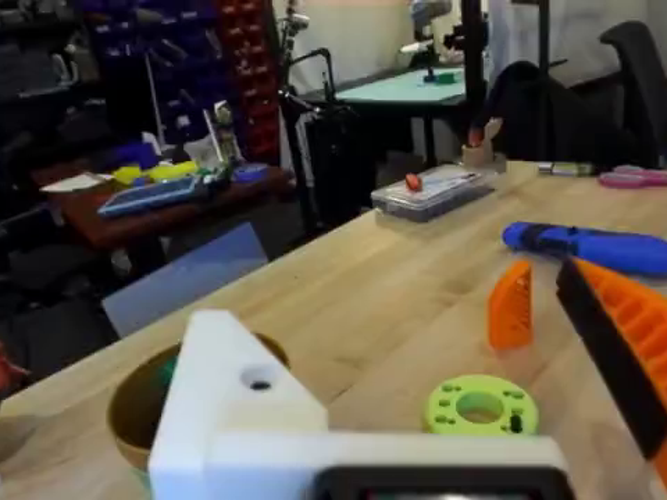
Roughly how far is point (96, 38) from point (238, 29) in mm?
832

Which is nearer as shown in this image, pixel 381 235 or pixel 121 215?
pixel 381 235

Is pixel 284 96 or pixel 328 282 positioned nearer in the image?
pixel 328 282

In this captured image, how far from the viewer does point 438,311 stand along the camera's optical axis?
1.957 ft

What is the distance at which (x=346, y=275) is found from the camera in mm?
722

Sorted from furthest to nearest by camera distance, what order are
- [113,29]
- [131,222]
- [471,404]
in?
[113,29]
[131,222]
[471,404]

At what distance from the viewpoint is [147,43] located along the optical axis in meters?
3.037

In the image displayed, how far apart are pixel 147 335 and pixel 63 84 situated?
304.0cm

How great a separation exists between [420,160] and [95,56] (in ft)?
6.709

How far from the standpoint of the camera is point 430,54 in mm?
2241

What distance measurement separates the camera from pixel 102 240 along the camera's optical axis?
4.695ft

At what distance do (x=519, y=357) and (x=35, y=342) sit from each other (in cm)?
146.8

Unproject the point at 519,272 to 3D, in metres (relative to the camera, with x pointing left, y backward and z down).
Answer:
(-0.177, -0.487, 0.022)

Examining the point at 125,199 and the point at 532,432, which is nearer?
the point at 532,432

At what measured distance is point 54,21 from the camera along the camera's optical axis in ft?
9.768

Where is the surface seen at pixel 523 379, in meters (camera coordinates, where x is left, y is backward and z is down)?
(-0.175, -0.470, 0.120)

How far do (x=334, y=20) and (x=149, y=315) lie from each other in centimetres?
149.5

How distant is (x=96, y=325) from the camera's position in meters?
1.516

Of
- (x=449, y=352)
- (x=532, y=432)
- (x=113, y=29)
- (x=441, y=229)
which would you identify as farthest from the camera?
(x=113, y=29)

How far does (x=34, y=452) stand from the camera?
482mm

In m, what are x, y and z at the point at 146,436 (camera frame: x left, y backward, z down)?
(0.151, -0.403, 0.151)

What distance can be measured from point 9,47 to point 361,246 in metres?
3.112

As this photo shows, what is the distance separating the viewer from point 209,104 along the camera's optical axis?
128.69 inches
